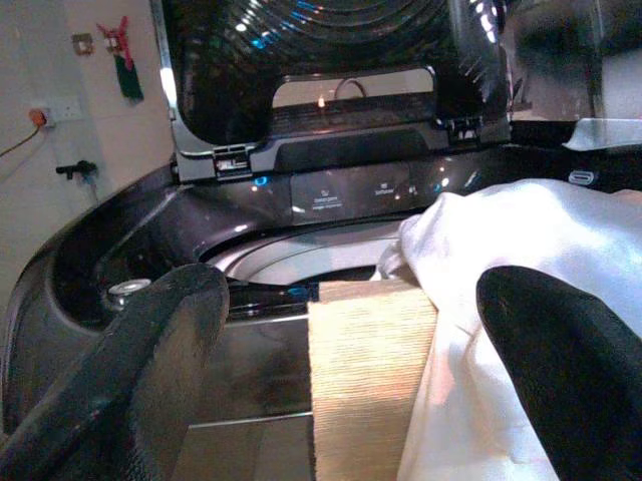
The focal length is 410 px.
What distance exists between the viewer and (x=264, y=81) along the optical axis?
1.616 ft

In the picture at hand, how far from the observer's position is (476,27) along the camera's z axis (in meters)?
0.515

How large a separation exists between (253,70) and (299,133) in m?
0.105

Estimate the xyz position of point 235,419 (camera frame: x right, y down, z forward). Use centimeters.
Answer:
(-4.4, 8.8, 19.8)

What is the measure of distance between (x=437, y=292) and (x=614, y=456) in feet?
0.426

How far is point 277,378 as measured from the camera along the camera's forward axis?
0.640ft

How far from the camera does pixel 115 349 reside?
0.063 metres

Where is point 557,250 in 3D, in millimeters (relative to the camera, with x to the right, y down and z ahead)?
(106, 4, 183)

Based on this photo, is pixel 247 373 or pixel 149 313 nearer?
pixel 149 313

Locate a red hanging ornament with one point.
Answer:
[122, 50]

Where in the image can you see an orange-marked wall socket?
(43,114)

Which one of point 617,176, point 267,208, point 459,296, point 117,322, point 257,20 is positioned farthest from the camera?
point 267,208

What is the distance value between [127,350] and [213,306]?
3.0cm

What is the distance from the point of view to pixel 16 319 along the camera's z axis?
8.09 inches

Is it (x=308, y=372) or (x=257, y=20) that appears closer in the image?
(x=308, y=372)

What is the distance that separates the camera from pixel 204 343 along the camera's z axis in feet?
0.284

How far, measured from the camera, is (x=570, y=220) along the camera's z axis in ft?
0.625

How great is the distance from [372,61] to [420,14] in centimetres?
8.3

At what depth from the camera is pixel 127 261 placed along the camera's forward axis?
29.0 cm
